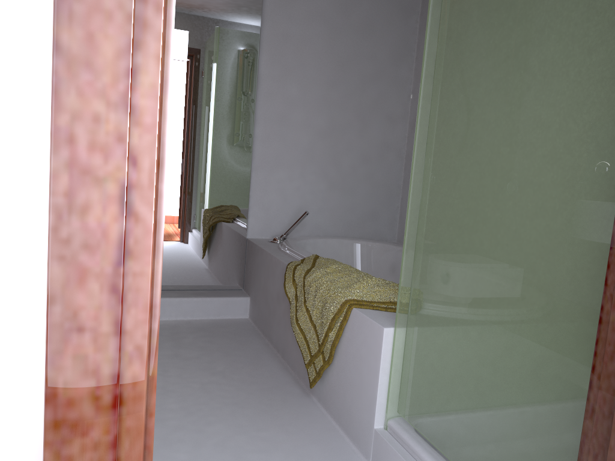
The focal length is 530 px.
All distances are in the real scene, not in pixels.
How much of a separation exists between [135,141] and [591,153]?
2.97ft

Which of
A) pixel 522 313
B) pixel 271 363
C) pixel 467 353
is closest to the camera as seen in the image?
pixel 522 313

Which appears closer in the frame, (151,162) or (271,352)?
(151,162)

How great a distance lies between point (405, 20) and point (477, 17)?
2.23 meters

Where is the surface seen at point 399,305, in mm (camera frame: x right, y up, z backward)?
(277, -228, -1609)

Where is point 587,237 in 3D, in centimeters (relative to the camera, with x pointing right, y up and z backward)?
(54, -1, -102)

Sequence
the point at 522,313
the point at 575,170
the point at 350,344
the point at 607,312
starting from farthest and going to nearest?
the point at 350,344
the point at 522,313
the point at 575,170
the point at 607,312

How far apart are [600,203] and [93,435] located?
3.08 feet

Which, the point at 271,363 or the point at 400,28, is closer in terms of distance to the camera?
the point at 271,363

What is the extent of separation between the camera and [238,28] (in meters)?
3.05

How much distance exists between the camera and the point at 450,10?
1.47 metres

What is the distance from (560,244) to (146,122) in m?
0.92

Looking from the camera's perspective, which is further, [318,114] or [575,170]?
[318,114]

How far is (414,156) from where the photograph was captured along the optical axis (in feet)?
5.10

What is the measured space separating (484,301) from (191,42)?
234cm

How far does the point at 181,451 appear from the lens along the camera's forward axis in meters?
1.68

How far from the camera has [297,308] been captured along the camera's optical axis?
2205mm

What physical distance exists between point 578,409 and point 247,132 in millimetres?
2483

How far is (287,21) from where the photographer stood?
3.17m

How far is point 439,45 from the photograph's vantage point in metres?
1.51

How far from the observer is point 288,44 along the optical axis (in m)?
3.19

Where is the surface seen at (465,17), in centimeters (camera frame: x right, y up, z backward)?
(42, 56, -140)

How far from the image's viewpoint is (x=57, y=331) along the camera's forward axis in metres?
0.43
